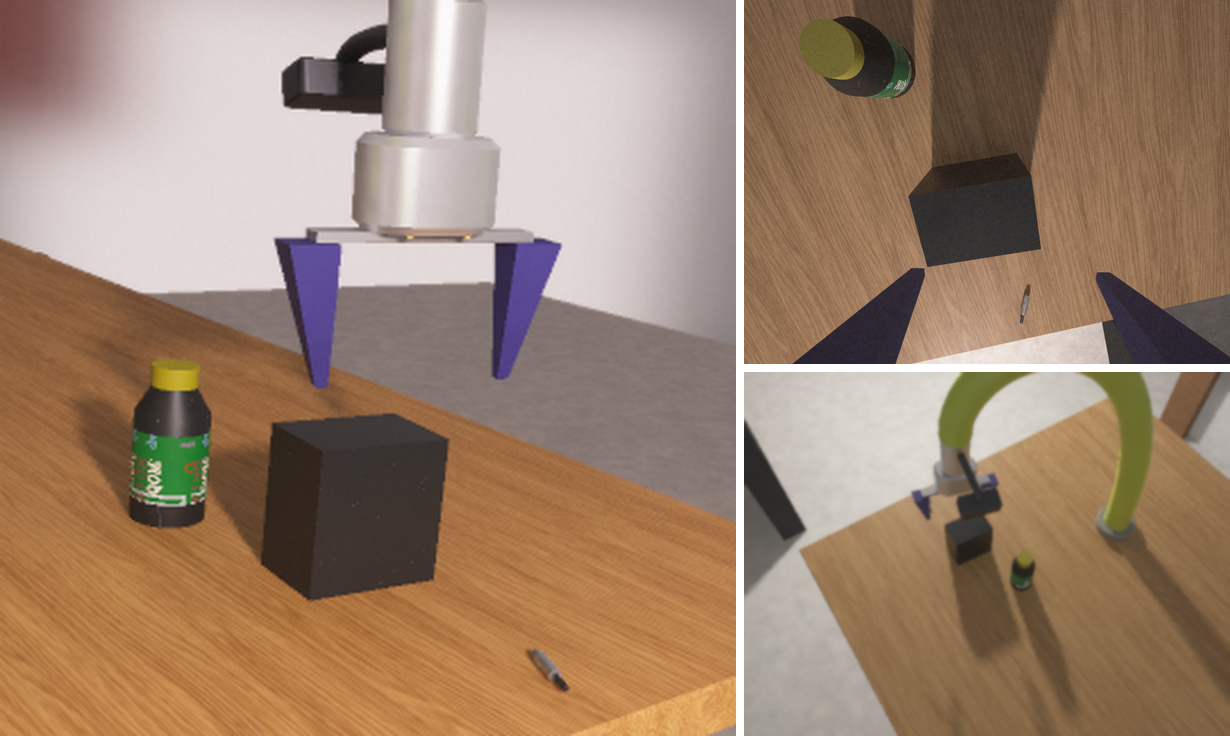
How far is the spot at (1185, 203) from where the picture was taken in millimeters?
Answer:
285 millimetres.
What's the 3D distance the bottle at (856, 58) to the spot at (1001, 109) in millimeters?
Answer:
134 millimetres.
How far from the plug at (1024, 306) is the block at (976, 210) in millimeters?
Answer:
179 millimetres.
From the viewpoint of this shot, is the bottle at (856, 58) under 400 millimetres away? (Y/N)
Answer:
Y.
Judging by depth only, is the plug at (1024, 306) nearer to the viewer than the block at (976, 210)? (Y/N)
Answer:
N.
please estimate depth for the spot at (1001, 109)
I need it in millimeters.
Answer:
257 millimetres.
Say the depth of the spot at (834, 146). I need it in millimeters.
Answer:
265 millimetres.
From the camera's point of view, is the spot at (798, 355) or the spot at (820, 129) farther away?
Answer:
The spot at (798, 355).
